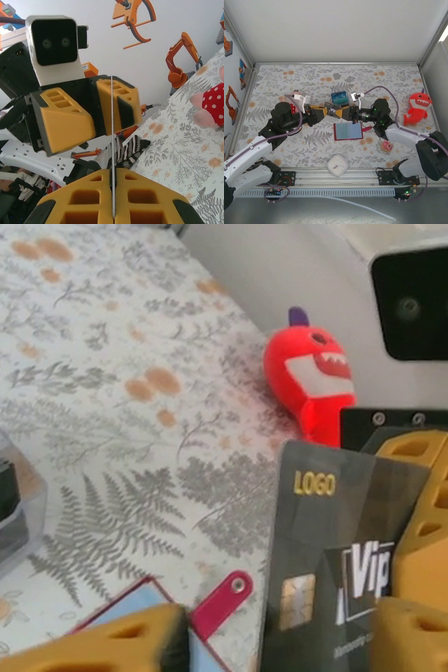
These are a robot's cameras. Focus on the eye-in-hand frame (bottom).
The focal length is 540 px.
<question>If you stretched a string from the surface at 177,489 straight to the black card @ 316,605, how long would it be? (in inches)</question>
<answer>15.1 in.</answer>
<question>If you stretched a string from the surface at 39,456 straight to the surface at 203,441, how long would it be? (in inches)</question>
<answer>6.7 in.</answer>
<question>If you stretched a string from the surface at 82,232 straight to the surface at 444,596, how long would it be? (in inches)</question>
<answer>26.2 in.</answer>
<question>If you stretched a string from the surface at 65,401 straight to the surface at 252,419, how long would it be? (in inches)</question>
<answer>8.9 in.</answer>
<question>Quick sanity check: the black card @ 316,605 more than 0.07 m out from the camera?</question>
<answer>Yep.</answer>
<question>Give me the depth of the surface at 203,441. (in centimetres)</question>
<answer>54.2 cm.</answer>
